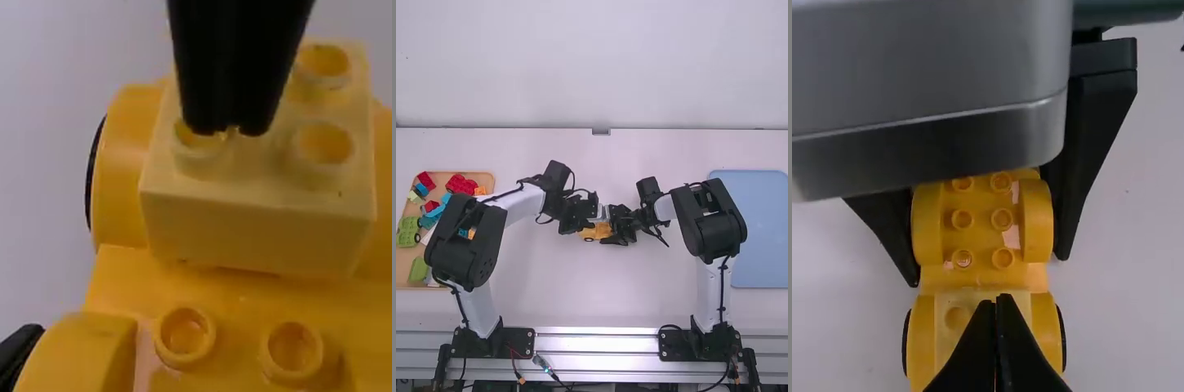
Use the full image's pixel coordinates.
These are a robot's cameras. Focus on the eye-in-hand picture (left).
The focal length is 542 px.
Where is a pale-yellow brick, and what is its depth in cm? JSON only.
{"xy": [259, 230], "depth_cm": 7.5}
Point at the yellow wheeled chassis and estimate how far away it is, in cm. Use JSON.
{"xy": [238, 294], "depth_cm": 8.7}
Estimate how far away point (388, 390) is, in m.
0.070
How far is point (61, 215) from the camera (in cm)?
12.5
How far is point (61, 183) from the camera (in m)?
0.129
